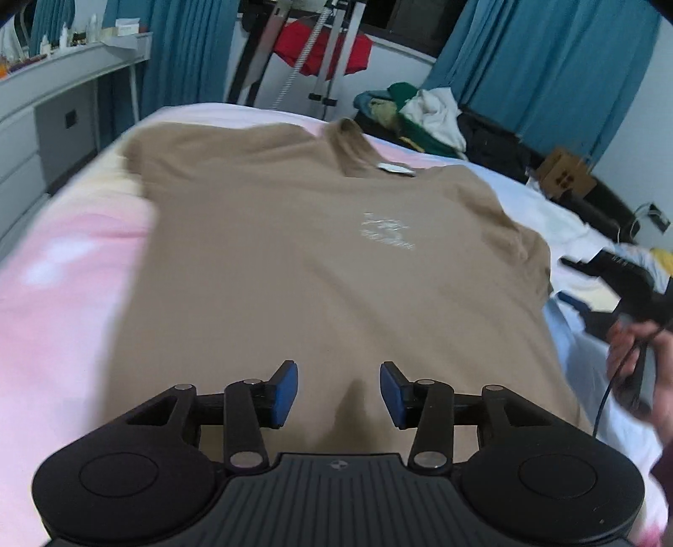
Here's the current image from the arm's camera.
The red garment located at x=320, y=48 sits 95.1 cm from the camera.
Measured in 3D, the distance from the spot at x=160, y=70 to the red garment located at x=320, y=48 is 96.0 cm.
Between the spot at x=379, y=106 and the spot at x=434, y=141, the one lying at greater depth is the spot at x=379, y=106.
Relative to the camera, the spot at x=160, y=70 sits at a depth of 117.1 cm.
